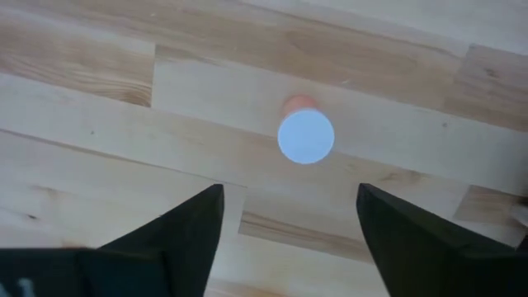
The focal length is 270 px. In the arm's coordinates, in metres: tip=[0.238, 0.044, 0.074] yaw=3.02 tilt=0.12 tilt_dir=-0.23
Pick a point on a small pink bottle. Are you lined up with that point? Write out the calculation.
Small pink bottle: pixel (306, 134)
Going straight down, the gripper lands at: (294, 169)
Gap right in the image: about 0.005 m
Gap up in the image: about 0.018 m
Image right, in the arm's axes = (cos(yaw), sin(yaw)) = (cos(3.02), sin(3.02)) = (-0.993, 0.121)
Image up, in the arm's axes = (-sin(yaw), cos(yaw)) = (-0.121, -0.993)
Move = gap right * image right + gap up * image up = 0.005 * (-0.993, 0.121) + 0.018 * (-0.121, -0.993) = (-0.007, -0.017) m
Goal = tip + move = (0.238, 0.044) + (-0.007, -0.017) = (0.231, 0.027) m
Length of the move = sqrt((-0.007)^2 + (-0.017)^2) = 0.018 m
Lined up (within 0.02 m)? 0.018 < 0.02, so yes
